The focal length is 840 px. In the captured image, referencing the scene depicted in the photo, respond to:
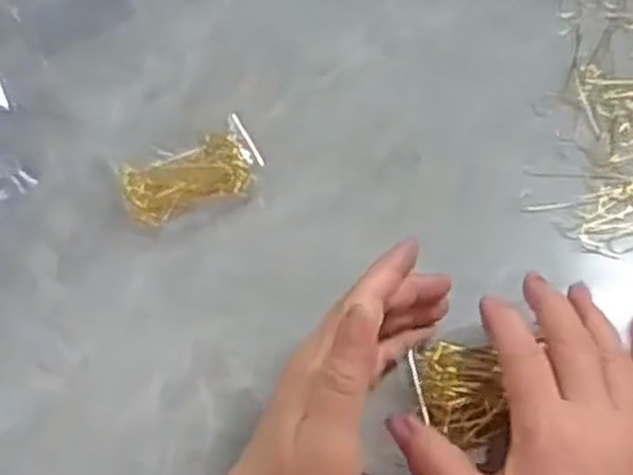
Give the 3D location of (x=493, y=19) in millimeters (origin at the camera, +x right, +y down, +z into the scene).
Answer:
(118, -144, 550)

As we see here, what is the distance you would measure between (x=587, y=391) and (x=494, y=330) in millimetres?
50

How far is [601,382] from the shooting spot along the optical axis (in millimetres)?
369

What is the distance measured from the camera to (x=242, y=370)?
0.428 m

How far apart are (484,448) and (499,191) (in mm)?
152

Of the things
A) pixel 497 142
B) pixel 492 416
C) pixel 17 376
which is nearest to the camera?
pixel 492 416

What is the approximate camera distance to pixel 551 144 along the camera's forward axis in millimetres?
495

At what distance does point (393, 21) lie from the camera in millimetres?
552

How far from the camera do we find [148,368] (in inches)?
17.08

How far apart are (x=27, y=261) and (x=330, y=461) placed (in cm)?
22.9

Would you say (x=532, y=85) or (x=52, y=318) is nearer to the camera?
(x=52, y=318)

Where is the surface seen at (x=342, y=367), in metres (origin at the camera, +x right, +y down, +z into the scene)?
(0.011, 0.050, 0.328)

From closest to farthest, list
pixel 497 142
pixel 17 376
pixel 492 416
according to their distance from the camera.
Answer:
pixel 492 416, pixel 17 376, pixel 497 142

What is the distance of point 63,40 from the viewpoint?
55.0 centimetres

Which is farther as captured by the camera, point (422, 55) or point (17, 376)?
point (422, 55)

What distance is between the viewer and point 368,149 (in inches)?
19.36

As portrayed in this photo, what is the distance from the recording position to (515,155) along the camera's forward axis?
491 millimetres

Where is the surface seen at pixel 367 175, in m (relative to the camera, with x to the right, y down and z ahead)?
(0.030, -0.036, 0.483)

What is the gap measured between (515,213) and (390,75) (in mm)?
122

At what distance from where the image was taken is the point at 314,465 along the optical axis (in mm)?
329

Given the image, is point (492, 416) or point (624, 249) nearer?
point (492, 416)

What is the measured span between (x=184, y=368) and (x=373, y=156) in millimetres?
162
